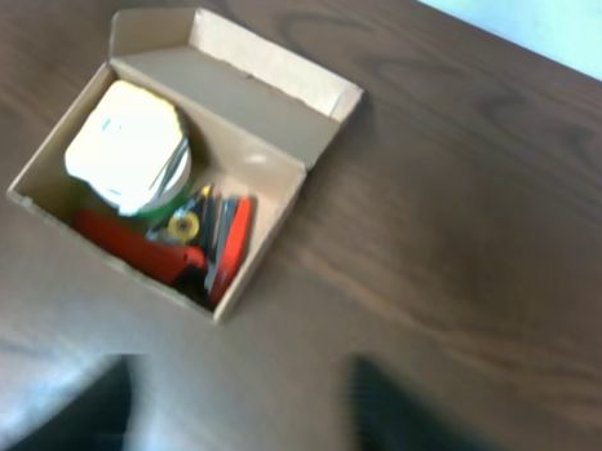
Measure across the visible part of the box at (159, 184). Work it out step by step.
Real size ≈ 28.6 cm
Opposite edges: (105, 275), (252, 32)
Size in the image = √((252 − 105)² + (275 − 32)²) = 284 px
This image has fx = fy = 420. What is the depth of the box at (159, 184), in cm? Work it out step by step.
Distance from the camera = focal length × real size / size in the image = 420 × 28.6 / 284 = 42.3 cm
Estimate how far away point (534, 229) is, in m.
0.414
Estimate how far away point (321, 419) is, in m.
0.372
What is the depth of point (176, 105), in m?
0.352
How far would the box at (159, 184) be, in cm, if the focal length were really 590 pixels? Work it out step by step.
Distance from the camera = focal length × real size / size in the image = 590 × 28.6 / 284 = 59.4 cm
